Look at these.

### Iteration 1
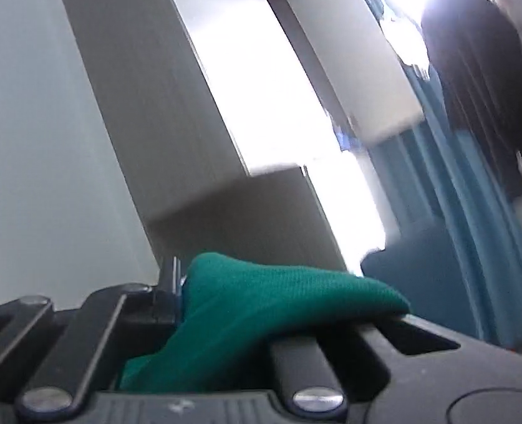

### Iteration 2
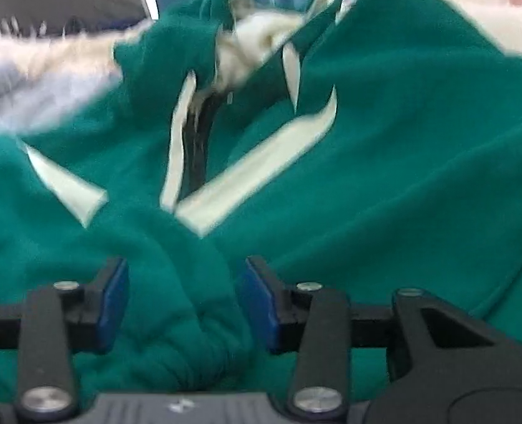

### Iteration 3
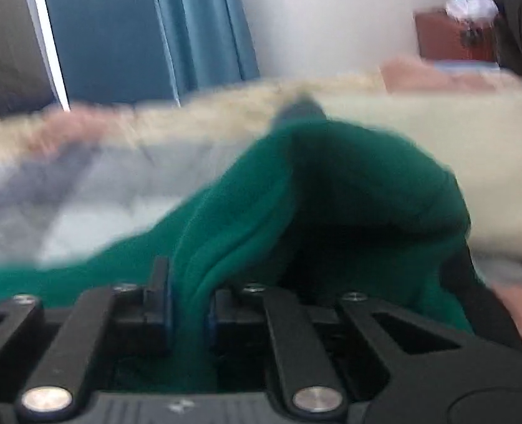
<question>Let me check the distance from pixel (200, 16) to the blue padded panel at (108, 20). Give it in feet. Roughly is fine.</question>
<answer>3</answer>
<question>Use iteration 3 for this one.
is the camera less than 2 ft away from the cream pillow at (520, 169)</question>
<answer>Yep.</answer>
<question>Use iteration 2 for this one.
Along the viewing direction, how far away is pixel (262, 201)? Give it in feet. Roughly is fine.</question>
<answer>1</answer>
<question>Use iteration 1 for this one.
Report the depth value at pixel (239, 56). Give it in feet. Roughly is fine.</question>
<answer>6</answer>
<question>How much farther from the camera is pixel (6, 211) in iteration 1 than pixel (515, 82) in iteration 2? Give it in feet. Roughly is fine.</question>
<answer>4</answer>
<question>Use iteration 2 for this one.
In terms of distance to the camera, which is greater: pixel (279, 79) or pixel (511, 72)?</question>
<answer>pixel (279, 79)</answer>
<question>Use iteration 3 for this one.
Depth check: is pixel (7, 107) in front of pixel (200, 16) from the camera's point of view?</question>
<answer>Yep.</answer>
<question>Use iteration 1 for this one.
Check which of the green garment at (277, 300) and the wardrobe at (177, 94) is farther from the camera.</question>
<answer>wardrobe</answer>
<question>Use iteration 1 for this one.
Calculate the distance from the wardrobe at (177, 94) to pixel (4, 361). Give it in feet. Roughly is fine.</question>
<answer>5</answer>
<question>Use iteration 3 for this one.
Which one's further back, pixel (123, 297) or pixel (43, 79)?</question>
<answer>pixel (43, 79)</answer>
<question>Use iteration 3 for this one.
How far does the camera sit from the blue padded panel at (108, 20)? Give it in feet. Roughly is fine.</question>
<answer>4</answer>
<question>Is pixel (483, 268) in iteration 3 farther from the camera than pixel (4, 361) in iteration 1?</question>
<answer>Yep.</answer>
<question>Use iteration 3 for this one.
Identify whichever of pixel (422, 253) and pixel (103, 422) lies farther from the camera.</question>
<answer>pixel (422, 253)</answer>
